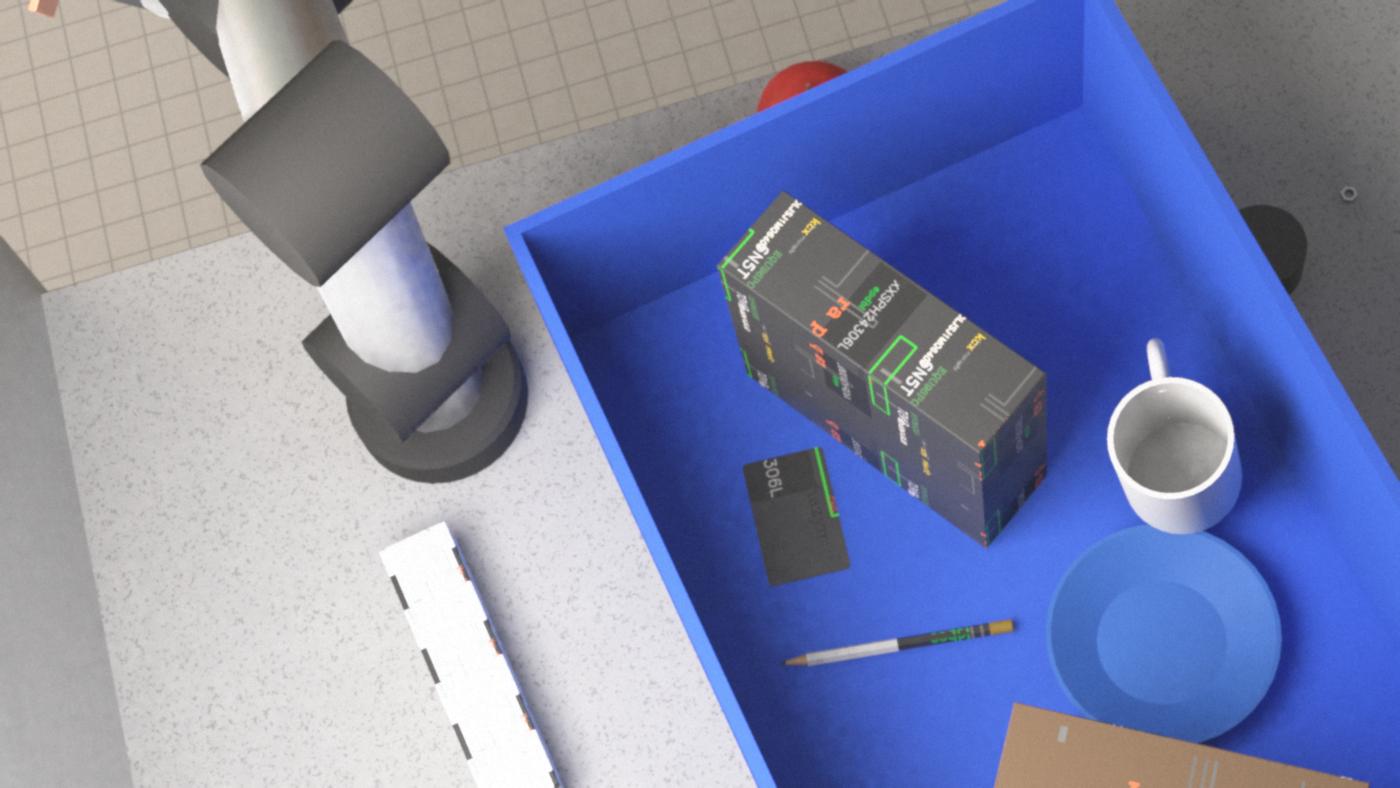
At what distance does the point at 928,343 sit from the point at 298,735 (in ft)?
1.59

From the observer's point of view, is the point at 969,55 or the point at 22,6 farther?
the point at 22,6

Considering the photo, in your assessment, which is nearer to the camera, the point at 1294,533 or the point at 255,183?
the point at 255,183

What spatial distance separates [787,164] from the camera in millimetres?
1714

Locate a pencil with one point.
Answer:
(903, 643)

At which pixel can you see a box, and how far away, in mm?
[887,368], 1576 mm

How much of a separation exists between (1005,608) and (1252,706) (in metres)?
0.17

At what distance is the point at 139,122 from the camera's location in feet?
9.21

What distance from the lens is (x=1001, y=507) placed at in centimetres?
167.3

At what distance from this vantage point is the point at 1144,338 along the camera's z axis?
5.741 feet

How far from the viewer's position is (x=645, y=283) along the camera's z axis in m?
1.78

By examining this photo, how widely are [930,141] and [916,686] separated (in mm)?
361

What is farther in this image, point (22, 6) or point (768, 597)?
point (22, 6)

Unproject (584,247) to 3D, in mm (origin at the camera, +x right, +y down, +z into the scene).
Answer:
(-73, -92, 1697)

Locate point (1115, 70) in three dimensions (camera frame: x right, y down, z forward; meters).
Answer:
(0.261, -0.204, 1.692)

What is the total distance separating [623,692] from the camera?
1706 millimetres

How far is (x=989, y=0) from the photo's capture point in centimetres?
273.8

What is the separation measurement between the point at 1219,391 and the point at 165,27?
1.49 meters

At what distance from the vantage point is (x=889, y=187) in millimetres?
1803
